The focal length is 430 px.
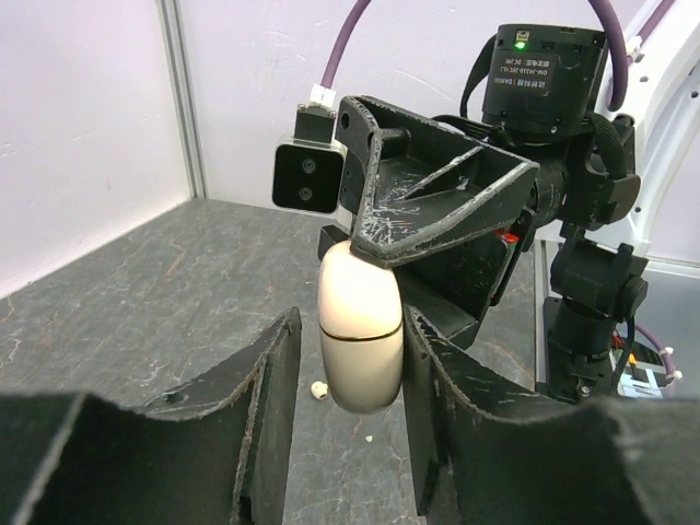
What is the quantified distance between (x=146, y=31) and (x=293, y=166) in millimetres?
726

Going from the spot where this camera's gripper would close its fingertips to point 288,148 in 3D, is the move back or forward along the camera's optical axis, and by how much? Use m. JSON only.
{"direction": "forward", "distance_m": 0.098}

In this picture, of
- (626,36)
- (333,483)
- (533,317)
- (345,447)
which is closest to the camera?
(626,36)

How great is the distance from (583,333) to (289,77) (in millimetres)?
649

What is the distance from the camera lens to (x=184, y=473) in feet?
0.181

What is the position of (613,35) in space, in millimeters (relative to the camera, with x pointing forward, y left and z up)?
(224, -136, 121)

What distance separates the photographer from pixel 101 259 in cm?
69.1

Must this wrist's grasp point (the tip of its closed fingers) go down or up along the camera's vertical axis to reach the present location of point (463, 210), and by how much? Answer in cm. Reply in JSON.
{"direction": "up", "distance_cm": 3.6}

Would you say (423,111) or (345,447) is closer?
(345,447)

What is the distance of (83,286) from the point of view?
0.622 meters

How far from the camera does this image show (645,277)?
675mm

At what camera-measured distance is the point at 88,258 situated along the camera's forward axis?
0.694 m

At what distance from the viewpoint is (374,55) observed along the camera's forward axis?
723 millimetres

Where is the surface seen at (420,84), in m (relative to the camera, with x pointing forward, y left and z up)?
(0.719, -0.108, 0.302)

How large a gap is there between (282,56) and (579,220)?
0.671 meters

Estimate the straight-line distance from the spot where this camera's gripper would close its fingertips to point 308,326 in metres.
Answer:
0.413

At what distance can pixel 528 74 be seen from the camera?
0.221 meters

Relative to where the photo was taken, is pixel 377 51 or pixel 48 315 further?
pixel 377 51

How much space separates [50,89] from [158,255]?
289mm

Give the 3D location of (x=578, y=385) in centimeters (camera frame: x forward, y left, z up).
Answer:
(45.8, -23.8, -13.1)

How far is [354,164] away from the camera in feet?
0.735

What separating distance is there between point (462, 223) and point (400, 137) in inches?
2.55

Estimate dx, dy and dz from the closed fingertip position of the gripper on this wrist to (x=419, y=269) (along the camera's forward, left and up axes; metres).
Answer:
(0.059, -0.032, 0.016)

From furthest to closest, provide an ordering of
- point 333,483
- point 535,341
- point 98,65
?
point 98,65 > point 535,341 > point 333,483

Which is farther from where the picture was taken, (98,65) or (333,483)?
(98,65)

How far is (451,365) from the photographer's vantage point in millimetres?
95

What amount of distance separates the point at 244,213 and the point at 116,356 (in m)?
0.428
